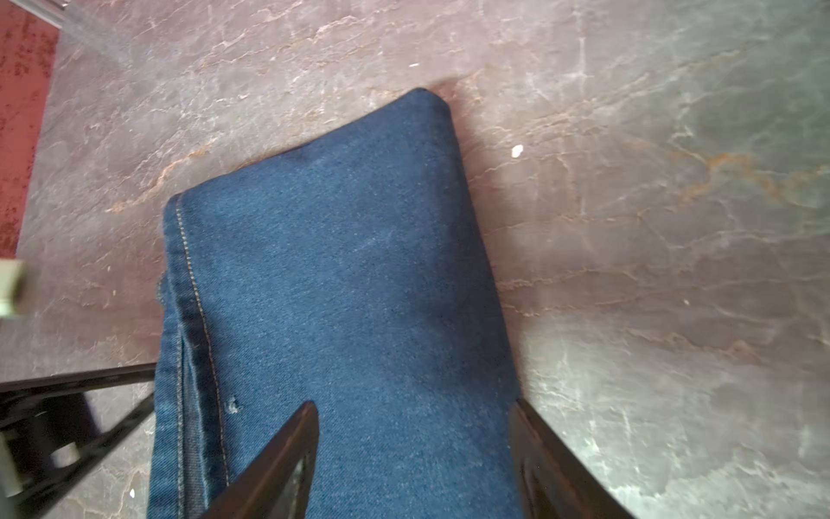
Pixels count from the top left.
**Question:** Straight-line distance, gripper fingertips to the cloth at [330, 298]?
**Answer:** Something like 8.6 cm.

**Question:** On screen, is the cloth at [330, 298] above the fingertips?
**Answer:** Yes.

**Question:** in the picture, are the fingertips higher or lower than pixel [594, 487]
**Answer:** In the picture, the fingertips appear higher than pixel [594, 487].

